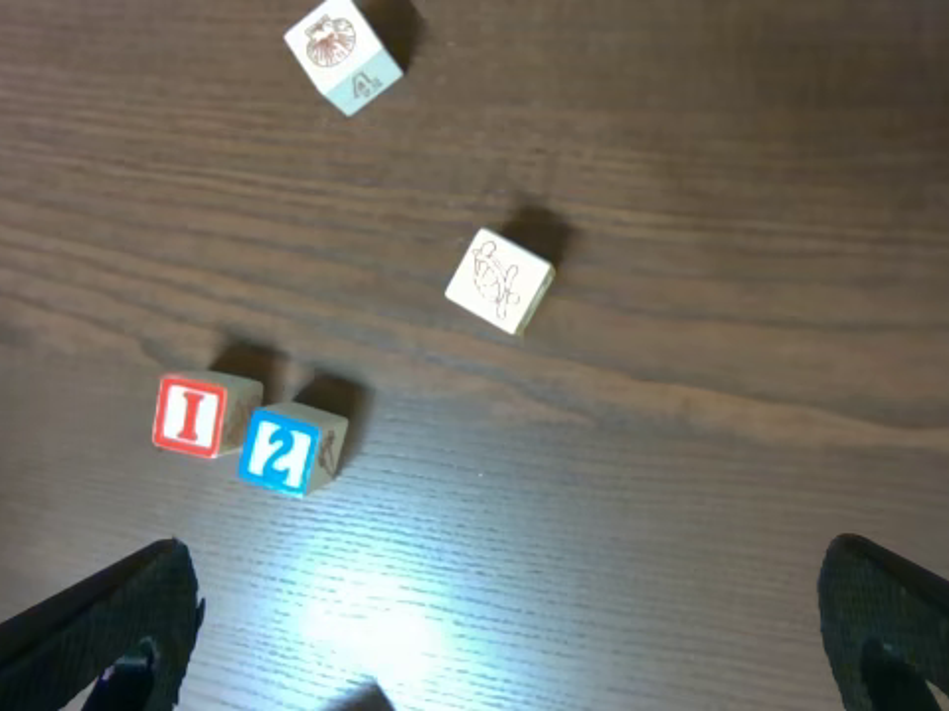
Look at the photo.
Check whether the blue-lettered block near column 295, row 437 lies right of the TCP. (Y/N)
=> N
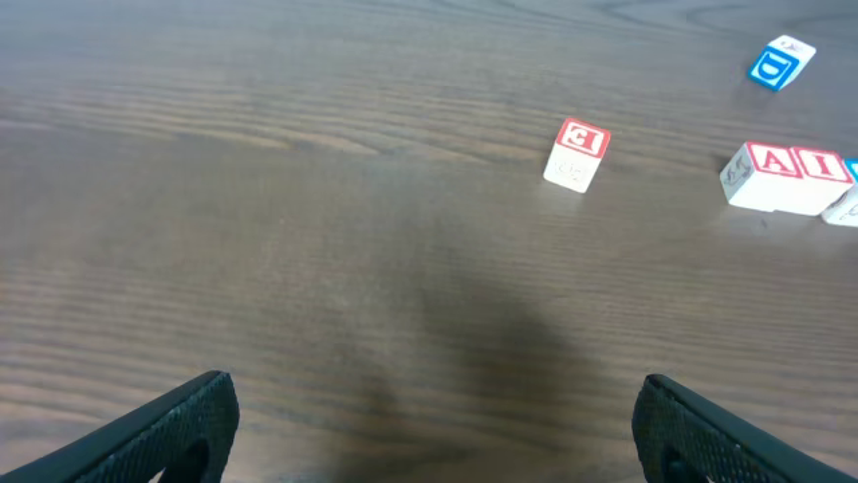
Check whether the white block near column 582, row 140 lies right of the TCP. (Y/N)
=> Y
